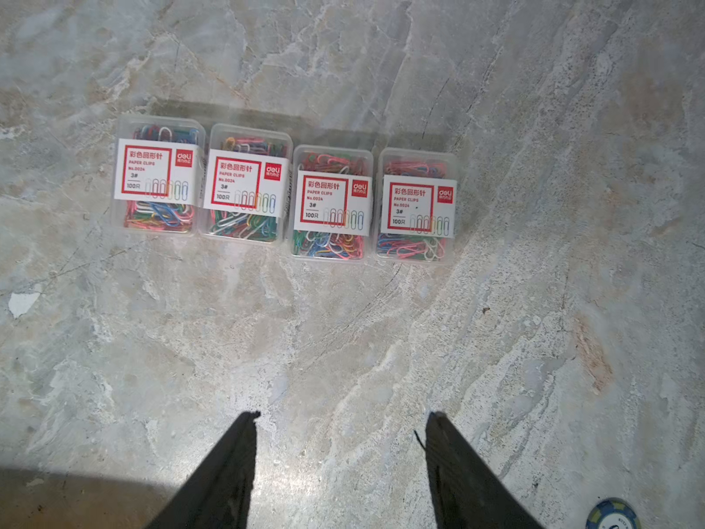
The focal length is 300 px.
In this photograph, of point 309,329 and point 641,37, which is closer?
point 309,329

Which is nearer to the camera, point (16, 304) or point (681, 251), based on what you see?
point (16, 304)

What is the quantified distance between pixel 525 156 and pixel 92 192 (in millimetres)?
312

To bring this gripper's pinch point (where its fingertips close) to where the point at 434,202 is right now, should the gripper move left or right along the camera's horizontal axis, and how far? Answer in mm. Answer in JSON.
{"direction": "right", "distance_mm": 57}

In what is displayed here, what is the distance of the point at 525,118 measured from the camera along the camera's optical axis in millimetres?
230

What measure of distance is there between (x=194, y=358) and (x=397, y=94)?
228 mm

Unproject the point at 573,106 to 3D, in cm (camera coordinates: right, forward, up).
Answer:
(16.6, 23.4, 11.2)

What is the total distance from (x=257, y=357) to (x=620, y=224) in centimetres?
28.3

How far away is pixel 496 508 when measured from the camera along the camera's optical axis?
0.206 ft

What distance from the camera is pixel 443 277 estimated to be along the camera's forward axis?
0.726 feet

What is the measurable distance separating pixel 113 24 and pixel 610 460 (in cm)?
46.4

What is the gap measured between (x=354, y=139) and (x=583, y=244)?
185 millimetres

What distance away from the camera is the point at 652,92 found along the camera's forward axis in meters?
0.240

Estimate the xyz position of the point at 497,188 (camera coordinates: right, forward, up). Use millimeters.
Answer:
(107, 227, 52)

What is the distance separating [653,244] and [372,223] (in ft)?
0.714

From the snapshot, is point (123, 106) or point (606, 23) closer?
point (123, 106)

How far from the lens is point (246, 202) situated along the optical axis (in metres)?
0.182

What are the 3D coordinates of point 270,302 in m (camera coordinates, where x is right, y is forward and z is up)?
(-0.058, 0.207, -0.025)

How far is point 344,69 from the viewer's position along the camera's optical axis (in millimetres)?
217

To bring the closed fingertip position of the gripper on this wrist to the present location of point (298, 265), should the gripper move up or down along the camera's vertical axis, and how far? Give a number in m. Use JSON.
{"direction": "up", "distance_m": 0.050}

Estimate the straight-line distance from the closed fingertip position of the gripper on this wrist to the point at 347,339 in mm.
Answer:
117

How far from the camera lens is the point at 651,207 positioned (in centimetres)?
23.8

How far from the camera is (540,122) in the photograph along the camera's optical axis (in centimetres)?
23.1

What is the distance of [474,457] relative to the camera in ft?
0.256

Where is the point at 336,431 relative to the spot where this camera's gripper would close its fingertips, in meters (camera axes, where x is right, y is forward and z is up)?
(-0.007, 0.115, -0.060)
